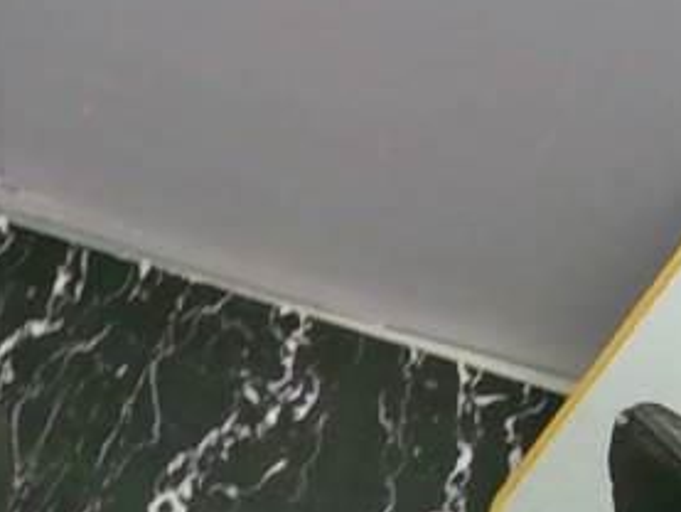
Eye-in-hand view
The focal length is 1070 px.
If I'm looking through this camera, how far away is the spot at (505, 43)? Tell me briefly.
The depth is 589 millimetres.
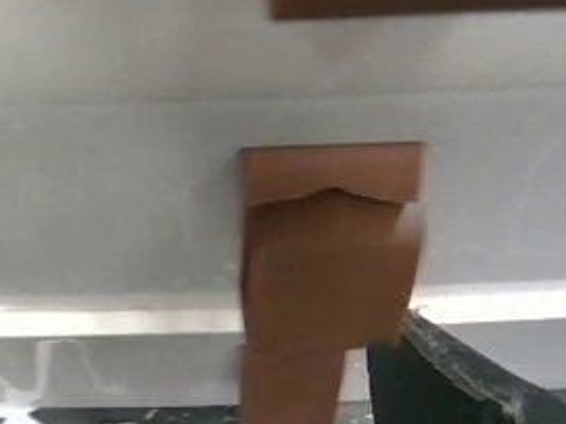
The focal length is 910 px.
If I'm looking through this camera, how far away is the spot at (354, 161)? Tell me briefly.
The depth is 110 millimetres.
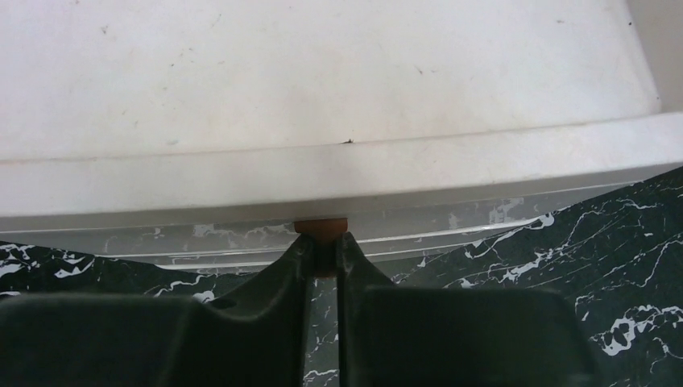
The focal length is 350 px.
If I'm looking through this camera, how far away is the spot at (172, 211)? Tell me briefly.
The depth is 97 millimetres.
